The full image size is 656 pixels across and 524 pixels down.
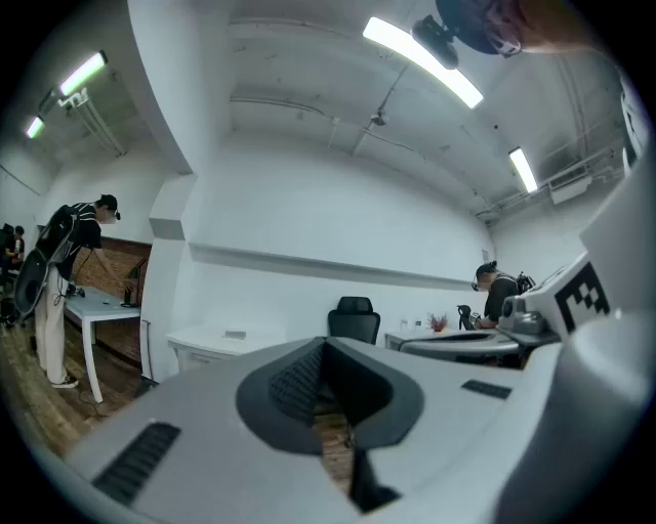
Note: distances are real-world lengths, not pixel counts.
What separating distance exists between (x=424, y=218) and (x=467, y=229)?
1449 mm

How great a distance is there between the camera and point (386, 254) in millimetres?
1709

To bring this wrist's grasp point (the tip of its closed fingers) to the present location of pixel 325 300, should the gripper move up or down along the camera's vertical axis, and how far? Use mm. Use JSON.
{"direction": "down", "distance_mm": 348}

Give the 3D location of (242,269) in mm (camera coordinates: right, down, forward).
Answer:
(-830, 78, 1392)

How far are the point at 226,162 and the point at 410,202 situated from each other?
2.47 m

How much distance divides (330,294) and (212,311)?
1.19m

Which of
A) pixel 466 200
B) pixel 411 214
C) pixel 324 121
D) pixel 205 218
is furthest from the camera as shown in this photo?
pixel 466 200

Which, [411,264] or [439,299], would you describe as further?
[439,299]

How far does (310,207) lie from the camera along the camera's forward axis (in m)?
1.55

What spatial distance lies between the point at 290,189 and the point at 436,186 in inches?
101.97

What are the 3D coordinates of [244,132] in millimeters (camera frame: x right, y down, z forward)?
(-1081, -1682, 1511)

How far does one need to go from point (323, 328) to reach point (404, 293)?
3.668ft

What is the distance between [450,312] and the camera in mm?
2060

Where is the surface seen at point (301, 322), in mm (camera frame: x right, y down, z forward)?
(-256, 606, 1453)

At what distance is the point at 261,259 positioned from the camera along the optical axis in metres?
1.47

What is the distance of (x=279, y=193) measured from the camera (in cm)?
148.3

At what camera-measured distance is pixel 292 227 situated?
1.45 m

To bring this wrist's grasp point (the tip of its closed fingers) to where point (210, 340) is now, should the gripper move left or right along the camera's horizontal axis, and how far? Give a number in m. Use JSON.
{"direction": "left", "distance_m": 0.790}

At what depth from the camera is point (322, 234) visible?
1.53m

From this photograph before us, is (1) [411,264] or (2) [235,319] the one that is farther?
(1) [411,264]

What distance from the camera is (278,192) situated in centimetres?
148.2

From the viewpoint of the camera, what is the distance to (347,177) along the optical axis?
5.873 feet

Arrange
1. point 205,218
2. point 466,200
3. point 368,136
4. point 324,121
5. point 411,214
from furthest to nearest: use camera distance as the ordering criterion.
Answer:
point 466,200
point 411,214
point 368,136
point 324,121
point 205,218

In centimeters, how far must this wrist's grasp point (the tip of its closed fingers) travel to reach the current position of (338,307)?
146.7

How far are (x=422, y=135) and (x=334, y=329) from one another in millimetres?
2592

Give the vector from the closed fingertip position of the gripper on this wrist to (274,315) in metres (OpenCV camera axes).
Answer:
(-0.522, 0.468, 1.285)

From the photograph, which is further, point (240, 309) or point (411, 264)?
point (411, 264)
